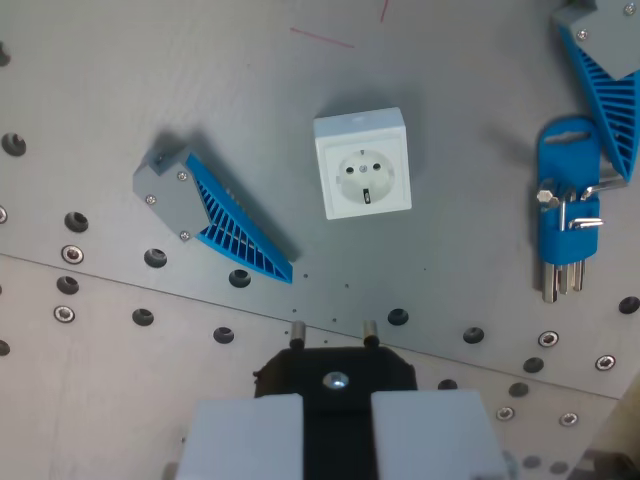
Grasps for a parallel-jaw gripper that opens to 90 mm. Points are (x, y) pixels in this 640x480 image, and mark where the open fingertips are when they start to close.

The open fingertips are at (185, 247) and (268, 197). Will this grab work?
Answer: Yes

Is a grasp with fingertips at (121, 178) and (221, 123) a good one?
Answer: No

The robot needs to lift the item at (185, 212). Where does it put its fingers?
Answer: [[172, 237], [256, 191]]

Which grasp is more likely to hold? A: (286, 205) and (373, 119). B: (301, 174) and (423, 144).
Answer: B

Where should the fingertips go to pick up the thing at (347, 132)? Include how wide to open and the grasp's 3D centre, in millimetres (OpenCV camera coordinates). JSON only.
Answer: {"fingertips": [[305, 168], [418, 153]], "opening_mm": 82, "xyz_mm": [34, -60, 437]}

